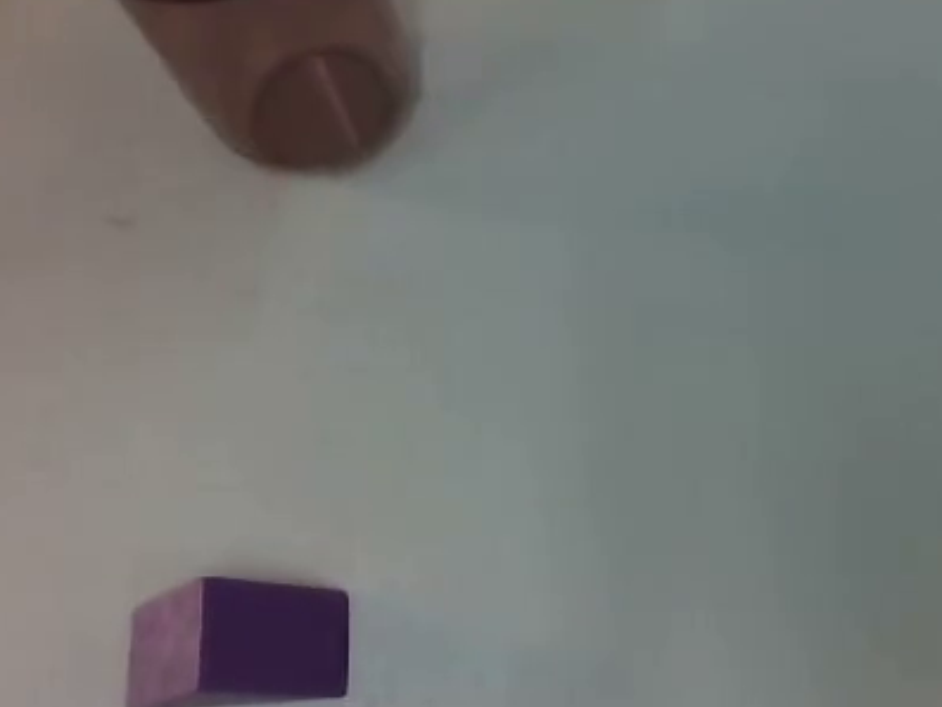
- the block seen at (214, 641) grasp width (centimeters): 3
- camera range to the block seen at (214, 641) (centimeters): 37
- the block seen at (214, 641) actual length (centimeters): 6
